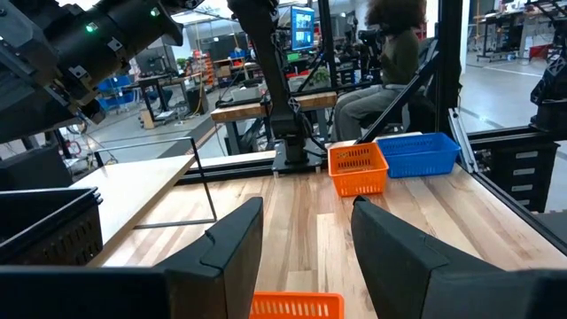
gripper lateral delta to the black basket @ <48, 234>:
204mm left
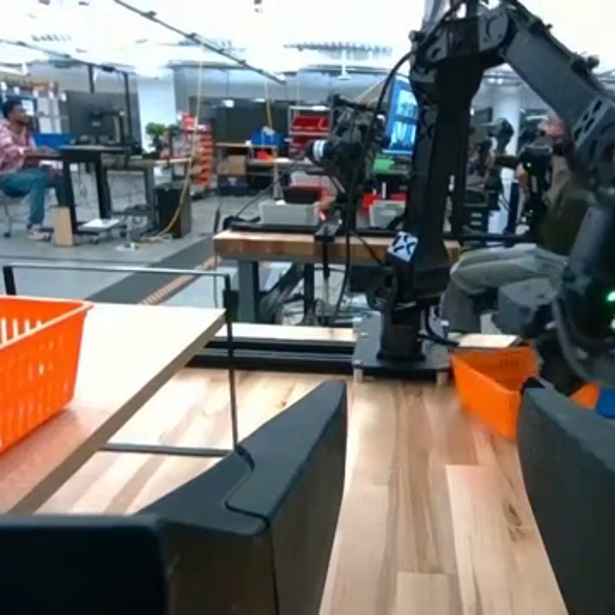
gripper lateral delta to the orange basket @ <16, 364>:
186mm left
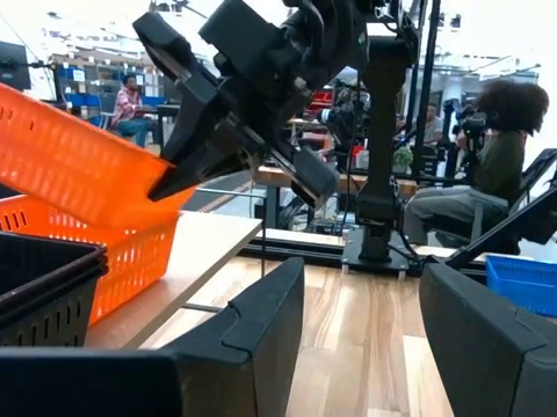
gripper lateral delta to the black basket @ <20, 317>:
150mm left
